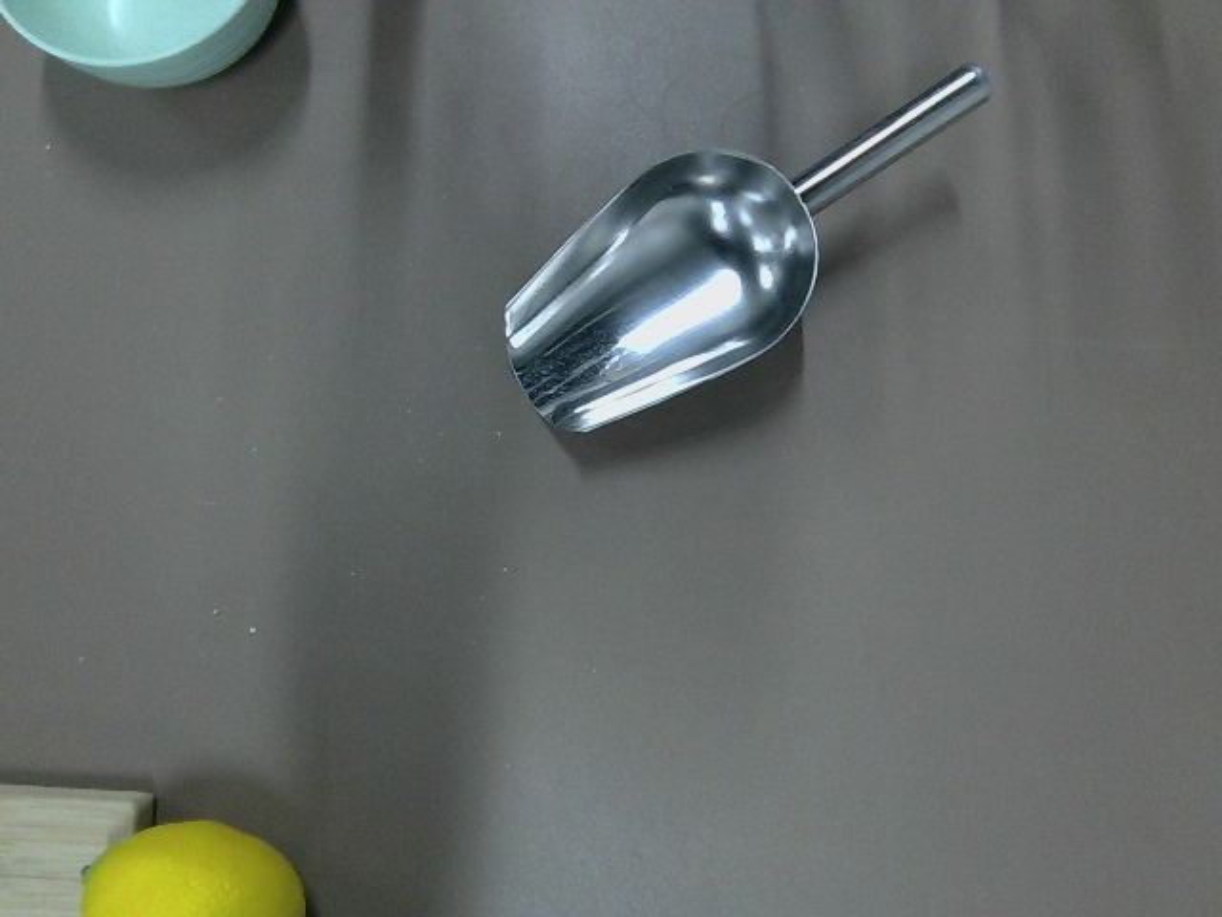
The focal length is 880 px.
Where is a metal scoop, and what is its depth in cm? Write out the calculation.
Location: (684, 277)
Endpoints: (714, 151), (797, 317)
Span in pixels = sqrt((797 - 714)^2 + (317 - 151)^2) = 186 px
Physical span: about 8.1 cm
Depth = focal length * physical span / span in pixels = 880 * 8.1 / 186 = 38.3 cm
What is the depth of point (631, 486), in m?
0.408
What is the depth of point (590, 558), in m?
0.404
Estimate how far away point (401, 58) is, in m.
0.439
